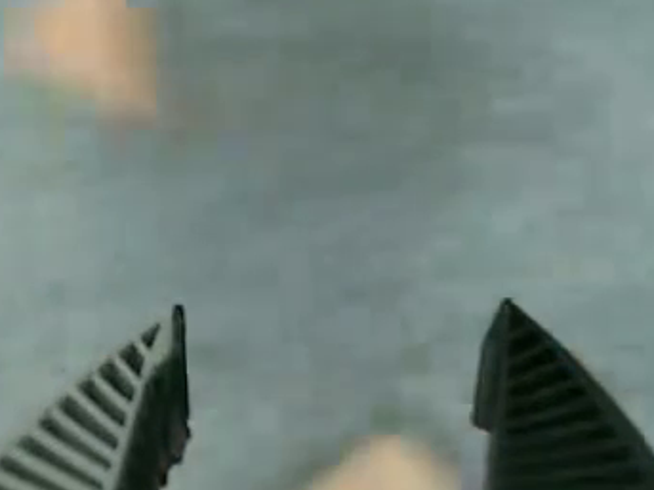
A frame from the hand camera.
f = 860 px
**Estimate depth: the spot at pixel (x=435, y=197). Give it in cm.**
17 cm.

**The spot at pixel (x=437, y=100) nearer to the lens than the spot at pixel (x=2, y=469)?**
No.

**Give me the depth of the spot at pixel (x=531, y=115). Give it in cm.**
17 cm.

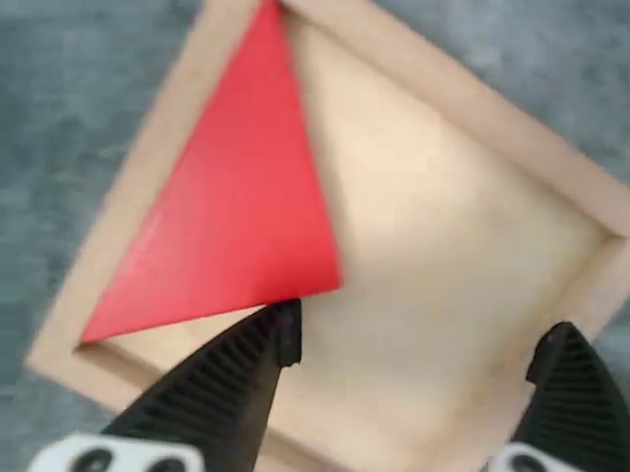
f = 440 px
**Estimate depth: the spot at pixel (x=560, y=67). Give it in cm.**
11 cm.

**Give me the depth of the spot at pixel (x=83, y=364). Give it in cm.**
12 cm.

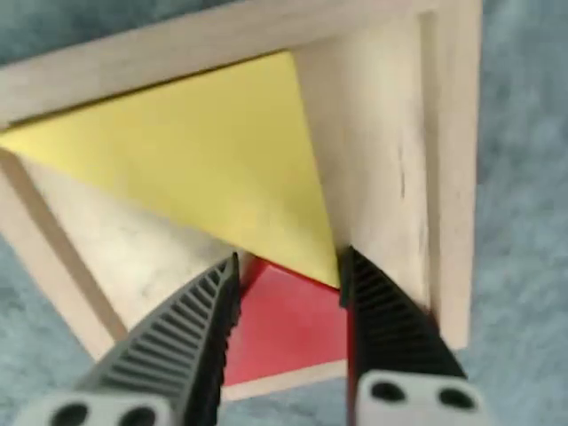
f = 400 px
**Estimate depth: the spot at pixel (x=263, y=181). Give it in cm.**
10 cm.

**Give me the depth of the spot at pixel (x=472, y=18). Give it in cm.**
8 cm.

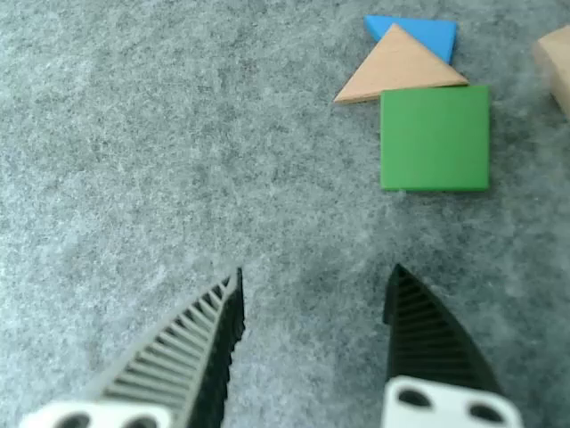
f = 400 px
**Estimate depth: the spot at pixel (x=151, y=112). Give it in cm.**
16 cm.

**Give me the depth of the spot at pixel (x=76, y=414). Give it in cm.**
7 cm.

